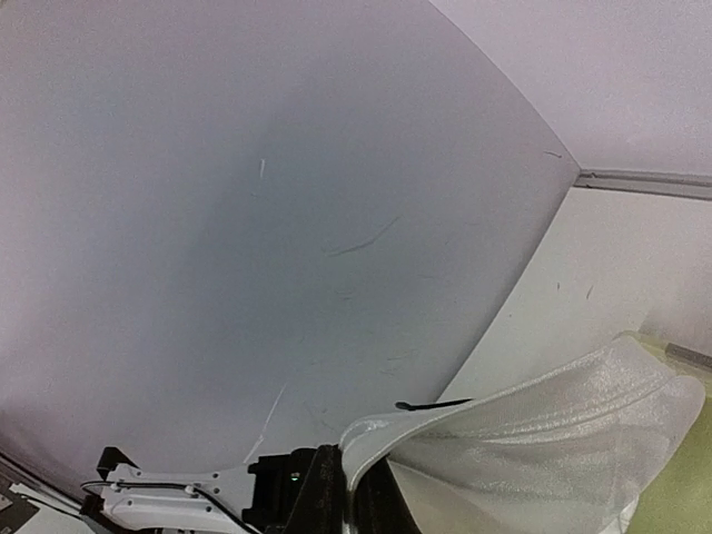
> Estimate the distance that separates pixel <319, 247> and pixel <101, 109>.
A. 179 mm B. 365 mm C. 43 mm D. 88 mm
B
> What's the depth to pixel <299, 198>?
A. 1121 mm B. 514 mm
B
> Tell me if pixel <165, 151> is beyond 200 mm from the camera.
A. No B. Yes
B
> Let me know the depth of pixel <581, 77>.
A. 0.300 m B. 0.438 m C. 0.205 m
B
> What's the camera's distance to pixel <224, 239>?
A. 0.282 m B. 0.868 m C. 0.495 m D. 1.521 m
C
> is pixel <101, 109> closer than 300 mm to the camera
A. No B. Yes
A
